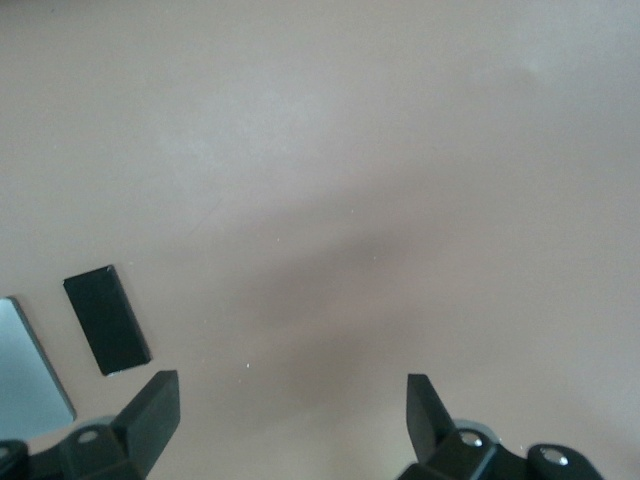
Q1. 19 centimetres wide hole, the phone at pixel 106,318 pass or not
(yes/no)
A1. yes

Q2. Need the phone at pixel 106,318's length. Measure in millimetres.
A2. Somewhere around 157 millimetres.

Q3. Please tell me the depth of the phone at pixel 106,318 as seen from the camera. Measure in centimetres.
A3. The phone at pixel 106,318 sits about 55.9 centimetres away.

